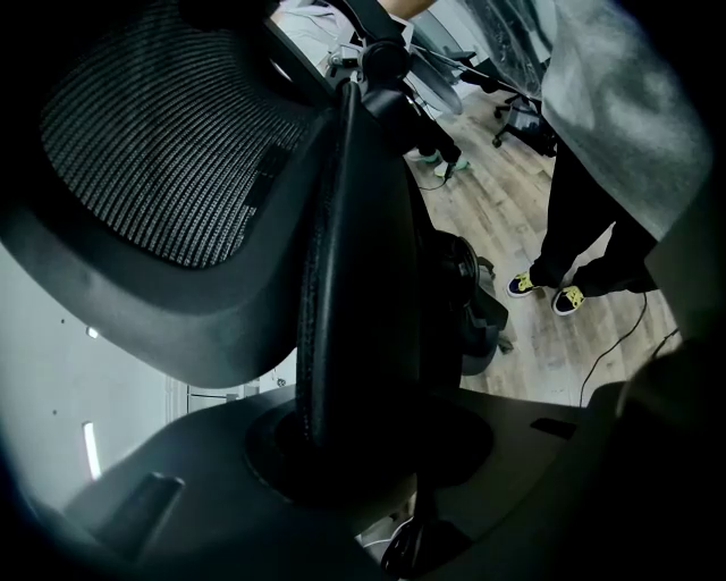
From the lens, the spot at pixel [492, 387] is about 27.5 in away.
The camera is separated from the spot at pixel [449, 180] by 43.4 in.
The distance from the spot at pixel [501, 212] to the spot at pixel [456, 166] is 22.2 in.
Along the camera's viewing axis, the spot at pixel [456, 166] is 41.3 in out.
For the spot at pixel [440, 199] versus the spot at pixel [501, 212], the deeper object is the spot at pixel [440, 199].
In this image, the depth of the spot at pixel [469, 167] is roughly 38.8 in.
